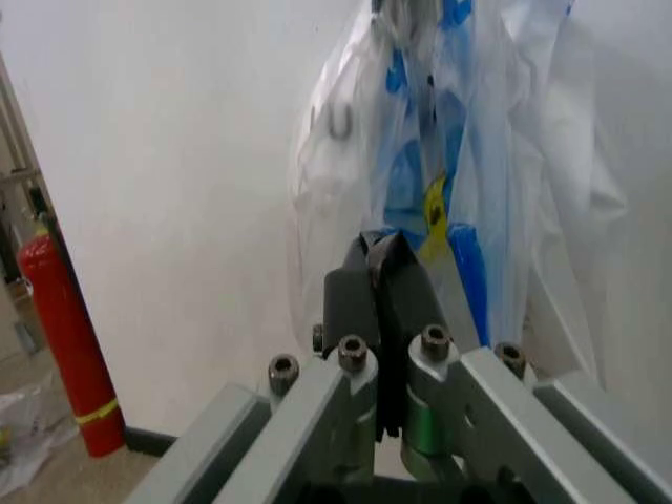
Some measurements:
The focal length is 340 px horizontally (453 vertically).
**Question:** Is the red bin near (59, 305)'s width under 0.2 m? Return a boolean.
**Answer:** true

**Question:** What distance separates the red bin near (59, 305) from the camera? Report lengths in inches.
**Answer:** The red bin near (59, 305) sits about 30.1 in away.

